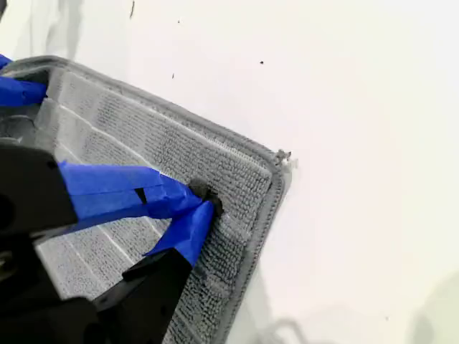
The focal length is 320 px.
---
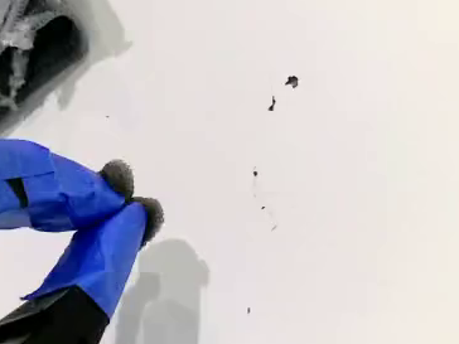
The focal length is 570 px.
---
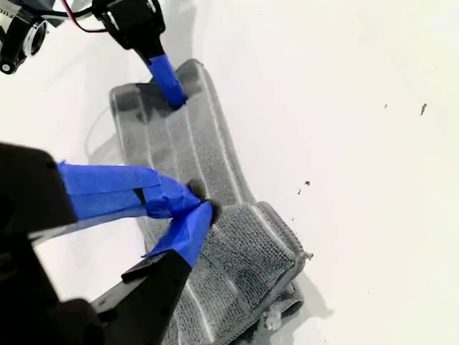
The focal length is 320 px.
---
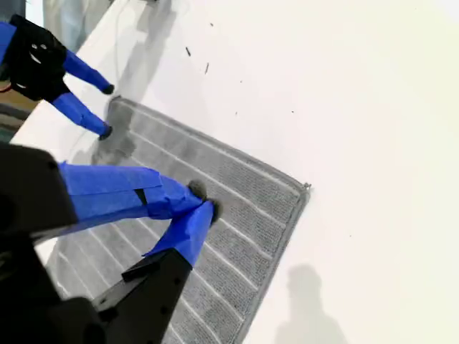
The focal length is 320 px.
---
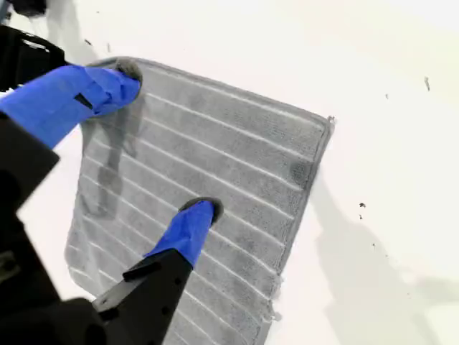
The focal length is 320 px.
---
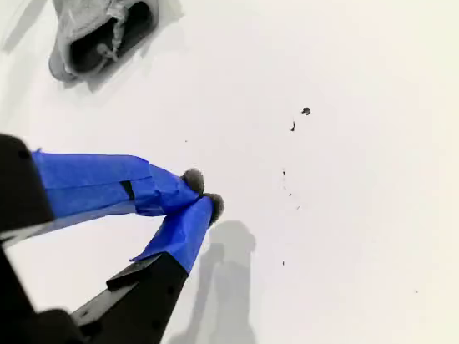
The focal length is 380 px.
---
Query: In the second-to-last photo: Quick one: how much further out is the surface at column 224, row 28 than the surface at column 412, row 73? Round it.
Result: approx. 7 centimetres
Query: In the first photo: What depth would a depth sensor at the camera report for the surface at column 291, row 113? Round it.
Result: approx. 12 centimetres
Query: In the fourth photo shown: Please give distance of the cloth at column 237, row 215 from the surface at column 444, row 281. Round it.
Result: approx. 14 centimetres
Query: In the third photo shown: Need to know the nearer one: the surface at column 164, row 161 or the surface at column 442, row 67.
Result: the surface at column 442, row 67
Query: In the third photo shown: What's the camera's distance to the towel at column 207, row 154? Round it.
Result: approx. 26 centimetres
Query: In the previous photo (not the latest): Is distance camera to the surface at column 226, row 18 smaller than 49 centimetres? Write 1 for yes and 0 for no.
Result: 1
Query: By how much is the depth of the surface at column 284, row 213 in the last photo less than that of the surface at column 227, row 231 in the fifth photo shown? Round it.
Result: 14 centimetres
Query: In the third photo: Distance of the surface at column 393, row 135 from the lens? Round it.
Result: approx. 20 centimetres
